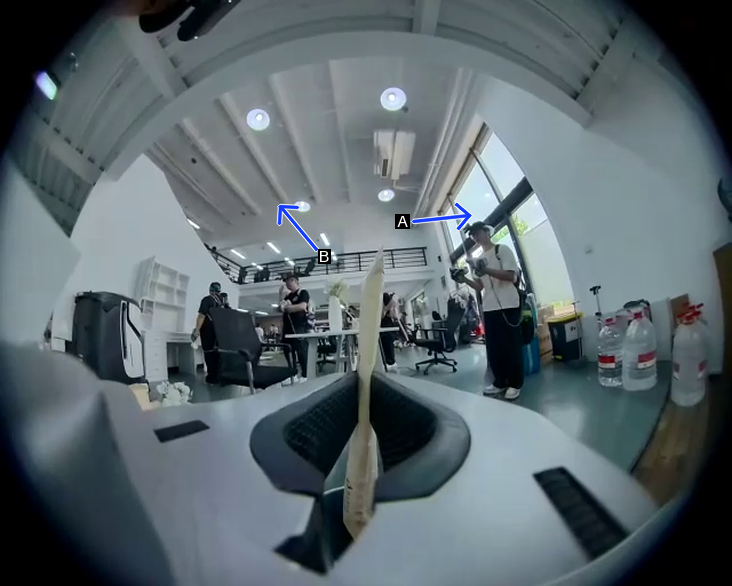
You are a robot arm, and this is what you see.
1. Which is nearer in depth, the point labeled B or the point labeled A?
the point labeled A
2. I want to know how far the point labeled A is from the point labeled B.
6.76 m
